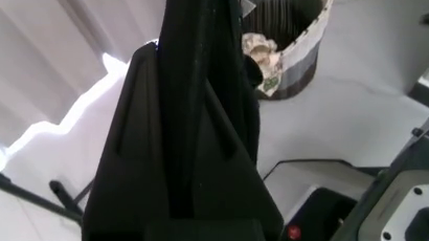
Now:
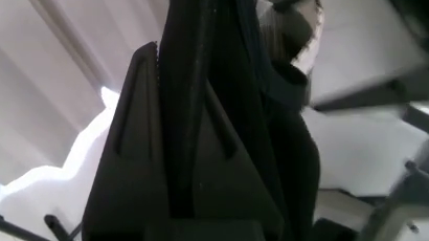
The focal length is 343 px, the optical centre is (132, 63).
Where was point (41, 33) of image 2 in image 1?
[48, 1]
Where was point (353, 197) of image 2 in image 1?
[353, 168]
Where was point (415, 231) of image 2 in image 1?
[420, 193]
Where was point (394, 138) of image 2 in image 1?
[398, 113]
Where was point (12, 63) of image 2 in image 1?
[19, 32]
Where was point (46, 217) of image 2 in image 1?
[51, 183]
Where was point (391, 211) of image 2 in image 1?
[396, 175]
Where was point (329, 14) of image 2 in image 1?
out of view
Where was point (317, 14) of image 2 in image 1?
out of view
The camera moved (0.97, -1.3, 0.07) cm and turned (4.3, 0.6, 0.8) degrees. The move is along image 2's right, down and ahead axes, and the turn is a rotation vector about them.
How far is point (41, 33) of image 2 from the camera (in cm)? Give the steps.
In image 1: (48, 1)
Lens distortion: small
Corrected for the turn = (48, 1) rotated by (-4.3, -0.6, -0.8) degrees = (44, 28)
Shift in y = 28 - 33 = -5 px, too small to triangulate
Estimated depth ≈ 105.3 cm
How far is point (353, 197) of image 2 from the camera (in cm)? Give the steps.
In image 1: (353, 168)
Lens distortion: small
Corrected for the turn = (353, 168) rotated by (-4.3, -0.6, -0.8) degrees = (355, 193)
Shift in y = 193 - 197 = -4 px, too small to triangulate
Estimated depth ≈ 85.4 cm
